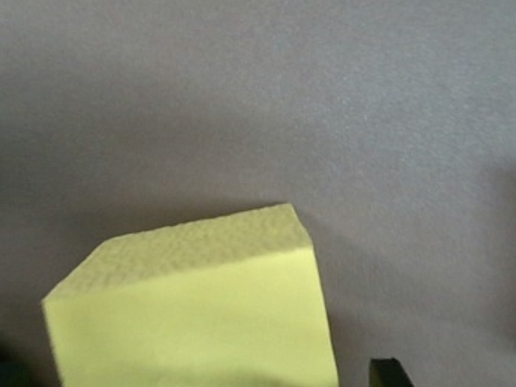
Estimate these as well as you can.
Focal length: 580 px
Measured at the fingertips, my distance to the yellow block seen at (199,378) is 2.1 inches.
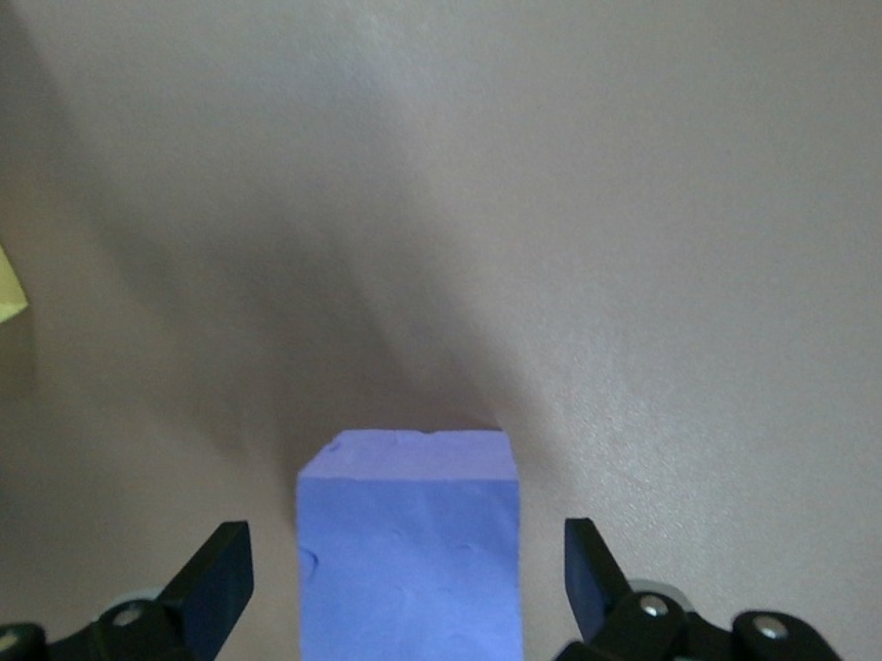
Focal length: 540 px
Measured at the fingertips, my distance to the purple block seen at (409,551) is 0.9 inches.
